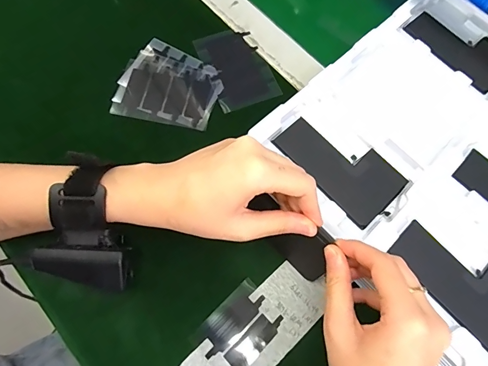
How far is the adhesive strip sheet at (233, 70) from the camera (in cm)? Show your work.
Edge pixels: (220, 32), (253, 105)
Physical span ≈ 8.4 cm
Span in pixels = sqrt((253 - 220)^2 + (105 - 32)^2) = 80 px
Focal length ≈ 360 px
Distance = focal length * physical span / span in pixels = 360 * 8.4 / 80 = 37.8 cm
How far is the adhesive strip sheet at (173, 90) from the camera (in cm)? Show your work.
Edge pixels: (122, 73), (211, 112)
Physical span ≈ 9.7 cm
Span in pixels = sqrt((211 - 122)^2 + (112 - 73)^2) = 97 px
Distance = focal length * physical span / span in pixels = 360 * 9.7 / 97 = 36.0 cm
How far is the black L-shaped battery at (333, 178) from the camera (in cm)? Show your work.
Edge pixels: (296, 120), (386, 208)
Physical span ≈ 11.0 cm
Span in pixels = sqrt((386 - 296)^2 + (208 - 120)^2) = 126 px
Distance = focal length * physical span / span in pixels = 360 * 11.0 / 126 = 31.4 cm
